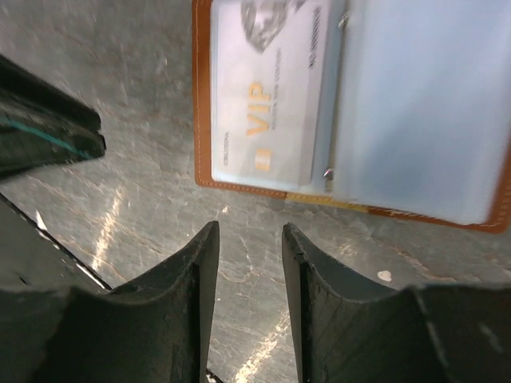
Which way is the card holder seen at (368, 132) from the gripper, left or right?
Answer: Right.
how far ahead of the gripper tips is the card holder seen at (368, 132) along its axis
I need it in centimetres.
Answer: 3.0cm.
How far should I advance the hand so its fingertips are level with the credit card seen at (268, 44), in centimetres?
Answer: 6.8cm.
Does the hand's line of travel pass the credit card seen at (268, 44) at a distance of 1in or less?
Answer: No.
